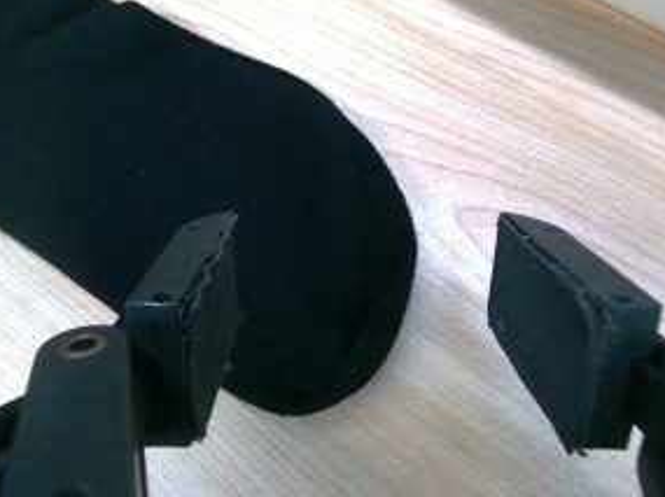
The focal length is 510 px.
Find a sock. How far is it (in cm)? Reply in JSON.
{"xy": [54, 110], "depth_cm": 16.7}
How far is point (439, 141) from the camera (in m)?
0.150
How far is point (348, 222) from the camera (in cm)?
14.4
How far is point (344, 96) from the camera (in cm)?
15.8
